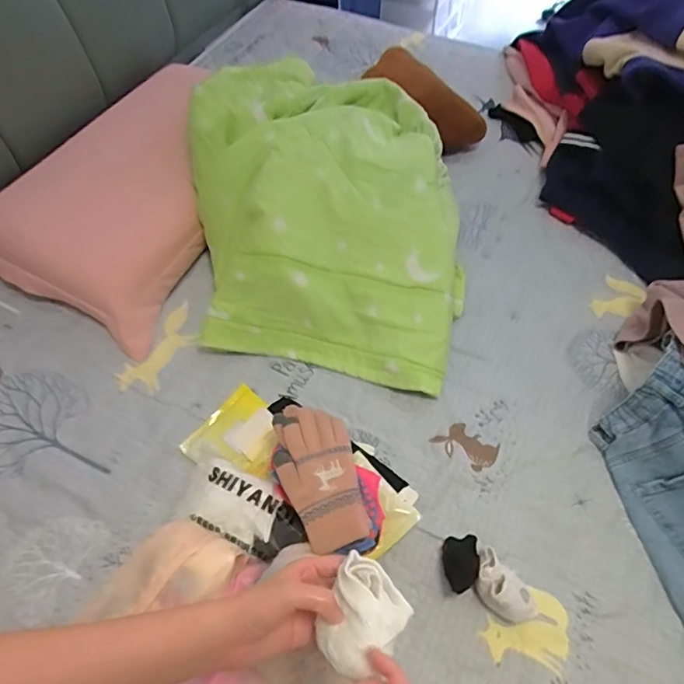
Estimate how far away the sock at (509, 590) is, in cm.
66.5
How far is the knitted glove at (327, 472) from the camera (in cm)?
68.2
